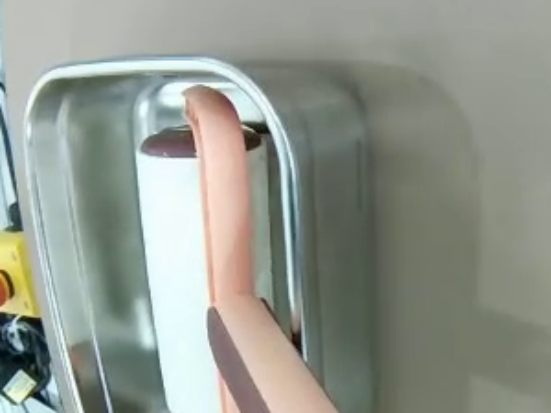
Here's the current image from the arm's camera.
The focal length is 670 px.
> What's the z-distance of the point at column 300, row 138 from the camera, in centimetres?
17 centimetres.
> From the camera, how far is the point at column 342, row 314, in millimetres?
I'd estimate 206 millimetres.
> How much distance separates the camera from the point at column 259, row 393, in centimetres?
Roughly 15 centimetres.
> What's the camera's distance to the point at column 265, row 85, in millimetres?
Maybe 171 millimetres.
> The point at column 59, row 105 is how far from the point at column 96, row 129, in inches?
Around 1 inch, point to point.
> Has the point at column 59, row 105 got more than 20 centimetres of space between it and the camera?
yes
